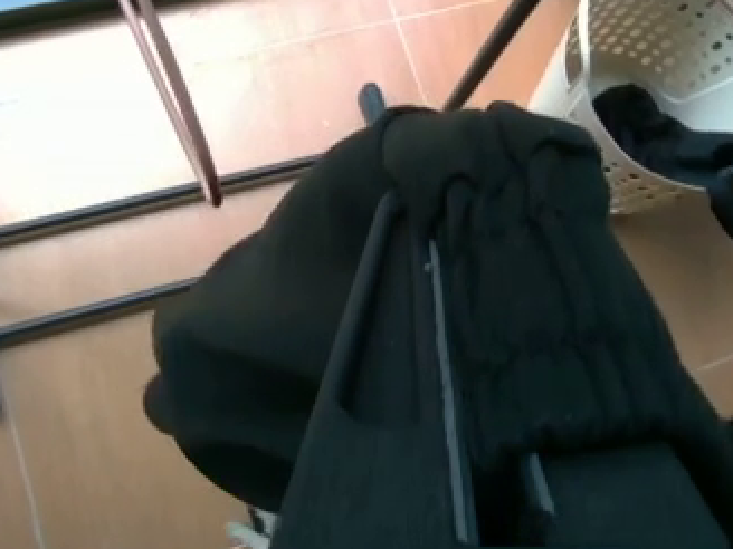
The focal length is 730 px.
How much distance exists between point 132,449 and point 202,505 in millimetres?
144

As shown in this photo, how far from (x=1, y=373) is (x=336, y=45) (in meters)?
0.83

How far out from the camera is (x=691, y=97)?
1407mm

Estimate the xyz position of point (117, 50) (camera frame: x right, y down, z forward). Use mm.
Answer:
(-454, -412, 1333)

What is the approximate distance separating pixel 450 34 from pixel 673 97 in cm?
47.3

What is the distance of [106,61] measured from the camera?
4.349 ft

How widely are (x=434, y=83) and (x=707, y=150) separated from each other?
1.730 ft

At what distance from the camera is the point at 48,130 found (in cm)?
128.7

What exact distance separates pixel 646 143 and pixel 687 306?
0.33 m

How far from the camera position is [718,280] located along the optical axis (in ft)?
4.70

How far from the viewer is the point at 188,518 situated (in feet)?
3.97

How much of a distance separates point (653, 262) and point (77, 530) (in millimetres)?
1130

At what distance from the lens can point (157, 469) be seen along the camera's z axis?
1217 mm

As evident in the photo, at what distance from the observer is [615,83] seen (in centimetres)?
148.1

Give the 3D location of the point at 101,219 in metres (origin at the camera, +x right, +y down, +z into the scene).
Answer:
(-0.454, -0.096, 1.272)

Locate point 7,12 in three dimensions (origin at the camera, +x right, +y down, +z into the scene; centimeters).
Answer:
(-62.1, -45.6, 126.4)

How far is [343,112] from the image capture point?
1.39m

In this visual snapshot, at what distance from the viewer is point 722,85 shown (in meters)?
1.33
